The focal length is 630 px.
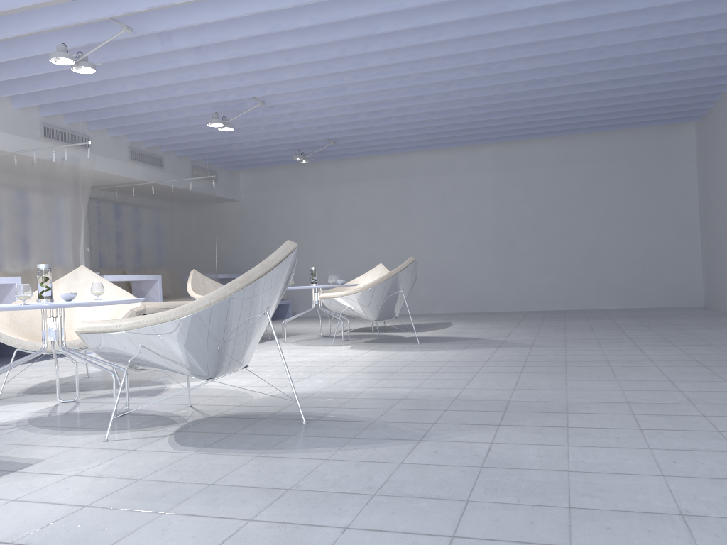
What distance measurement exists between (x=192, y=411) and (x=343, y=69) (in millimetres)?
3700

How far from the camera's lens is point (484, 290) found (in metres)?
9.51

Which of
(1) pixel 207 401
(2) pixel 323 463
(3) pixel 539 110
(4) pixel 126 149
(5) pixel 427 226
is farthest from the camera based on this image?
(5) pixel 427 226

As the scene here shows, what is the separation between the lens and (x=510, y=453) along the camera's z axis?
2.03 m

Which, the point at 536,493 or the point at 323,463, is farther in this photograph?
the point at 323,463

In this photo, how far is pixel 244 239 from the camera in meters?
10.7

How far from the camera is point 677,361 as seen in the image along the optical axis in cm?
380

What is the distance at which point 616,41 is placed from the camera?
5266mm

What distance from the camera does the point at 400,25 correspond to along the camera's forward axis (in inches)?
187

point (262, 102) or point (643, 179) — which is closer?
point (262, 102)

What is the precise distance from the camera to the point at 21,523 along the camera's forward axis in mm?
1602

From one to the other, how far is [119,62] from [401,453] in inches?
188

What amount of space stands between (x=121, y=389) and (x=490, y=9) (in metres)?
3.65

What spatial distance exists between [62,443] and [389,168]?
8.04 meters

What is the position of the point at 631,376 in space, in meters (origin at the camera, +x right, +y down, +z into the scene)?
(1.43, 0.55, 3.36)

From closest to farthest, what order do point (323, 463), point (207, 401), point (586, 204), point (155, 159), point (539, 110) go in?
point (323, 463), point (207, 401), point (539, 110), point (155, 159), point (586, 204)

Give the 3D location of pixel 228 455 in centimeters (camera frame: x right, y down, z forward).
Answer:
(-46, 63, 216)

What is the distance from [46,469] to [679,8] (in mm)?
5149

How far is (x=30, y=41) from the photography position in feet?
16.2

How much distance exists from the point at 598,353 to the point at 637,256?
5146mm

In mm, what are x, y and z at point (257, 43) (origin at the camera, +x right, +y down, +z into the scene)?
(-862, -1859, 5113)

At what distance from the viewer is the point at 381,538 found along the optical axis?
1.41 m

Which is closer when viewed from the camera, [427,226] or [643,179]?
[643,179]
